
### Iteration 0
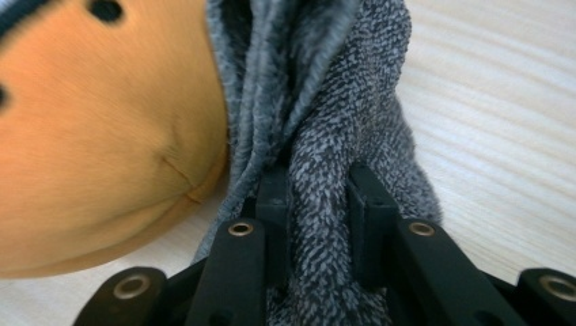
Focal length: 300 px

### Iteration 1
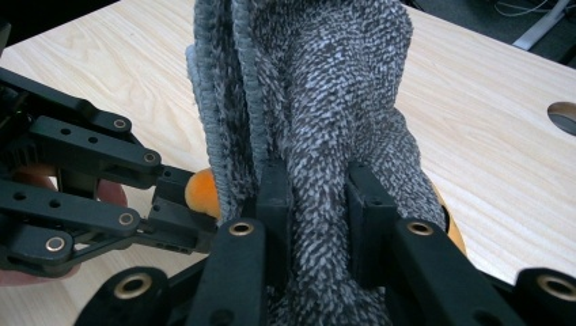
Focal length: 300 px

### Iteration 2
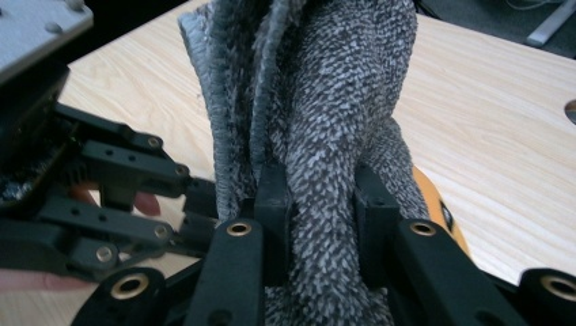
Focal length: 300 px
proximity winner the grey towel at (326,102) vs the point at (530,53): the grey towel at (326,102)
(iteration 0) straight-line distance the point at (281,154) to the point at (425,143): 3 in
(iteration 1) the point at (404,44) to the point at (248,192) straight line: 3 in
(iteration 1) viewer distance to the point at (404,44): 4 in
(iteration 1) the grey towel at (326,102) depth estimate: 3 in
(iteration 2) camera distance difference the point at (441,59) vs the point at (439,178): 4 in
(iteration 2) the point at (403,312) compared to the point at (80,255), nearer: the point at (403,312)
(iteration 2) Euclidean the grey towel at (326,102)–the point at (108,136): 5 in
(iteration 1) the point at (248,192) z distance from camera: 4 in
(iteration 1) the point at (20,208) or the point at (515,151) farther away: the point at (515,151)
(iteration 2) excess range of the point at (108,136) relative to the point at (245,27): 3 in
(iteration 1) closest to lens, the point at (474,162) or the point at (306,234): the point at (306,234)
